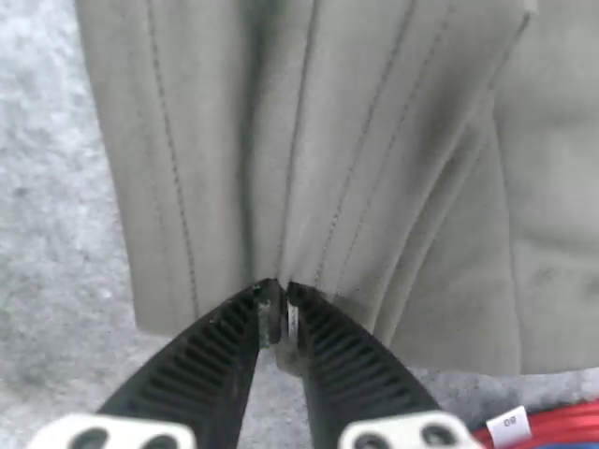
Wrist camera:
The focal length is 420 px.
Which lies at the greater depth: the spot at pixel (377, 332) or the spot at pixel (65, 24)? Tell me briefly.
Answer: I'd go with the spot at pixel (377, 332).
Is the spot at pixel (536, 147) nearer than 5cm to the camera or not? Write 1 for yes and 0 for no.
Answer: 0
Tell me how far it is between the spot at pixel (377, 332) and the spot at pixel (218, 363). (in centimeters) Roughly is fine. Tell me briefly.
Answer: Approximately 5cm.
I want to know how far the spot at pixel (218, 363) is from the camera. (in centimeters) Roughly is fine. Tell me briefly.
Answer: About 9cm.
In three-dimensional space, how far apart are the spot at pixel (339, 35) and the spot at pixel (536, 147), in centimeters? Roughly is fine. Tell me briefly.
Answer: Close to 6cm.
